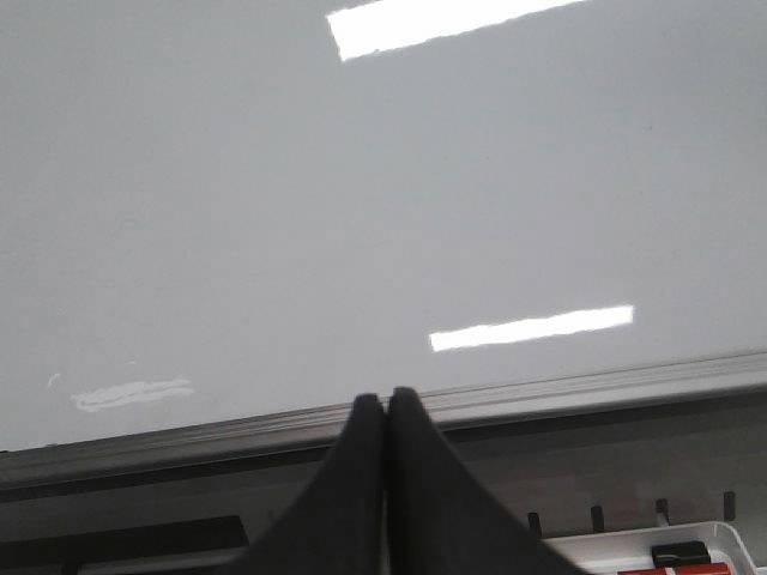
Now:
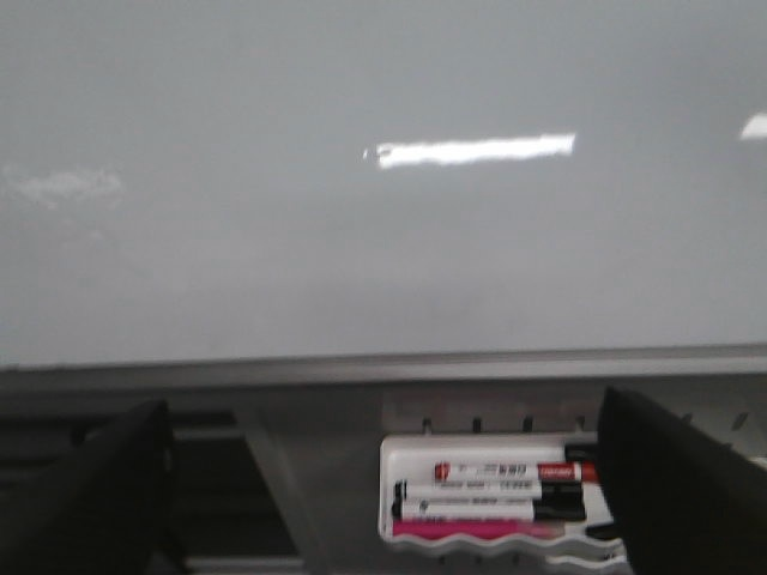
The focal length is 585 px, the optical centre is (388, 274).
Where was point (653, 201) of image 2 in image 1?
[675, 196]
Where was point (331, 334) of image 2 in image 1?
[341, 385]
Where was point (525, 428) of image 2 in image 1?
[595, 526]
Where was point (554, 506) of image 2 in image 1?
out of view
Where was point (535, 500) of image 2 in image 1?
out of view
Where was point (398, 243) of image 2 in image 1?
[406, 274]
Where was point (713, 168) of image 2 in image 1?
[731, 154]
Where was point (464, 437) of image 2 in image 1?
hidden
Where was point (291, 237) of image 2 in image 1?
[295, 281]
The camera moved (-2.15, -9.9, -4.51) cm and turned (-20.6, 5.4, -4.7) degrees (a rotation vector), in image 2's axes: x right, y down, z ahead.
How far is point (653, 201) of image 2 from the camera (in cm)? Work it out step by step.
In image 1: (675, 196)
Lens distortion: small
Without the rotation = (675, 196) rotated by (20.6, -5.4, 4.7) degrees = (651, -6)
Shift in y = -6 − 201 = -207 px
Pixels from centre = -6 − 274 = -280 px
Depth = (focal length × move down − pixels from centre × move ahead) ÷ shift = (585 × (-9.9) − (-280) × (-4.51)) ÷ (-207) = (-5791.5 − 1262.8) ÷ (-207) = -7054.3 ÷ (-207) = 34.1 cm
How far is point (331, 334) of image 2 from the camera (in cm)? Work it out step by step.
In image 1: (341, 385)
Lens distortion: small
Without the rotation = (341, 385) rotated by (20.6, -5.4, 4.7) degrees = (284, 166)
Shift in y = 166 − 334 = -168 px
Pixels from centre = 166 − 274 = -108 px
Depth = (focal length × move down − pixels from centre × move ahead) ÷ shift = (585 × (-9.9) − (-108) × (-4.51)) ÷ (-168) = (-5791.5 − 487.08) ÷ (-168) = -6278.58 ÷ (-168) = 37.4 cm
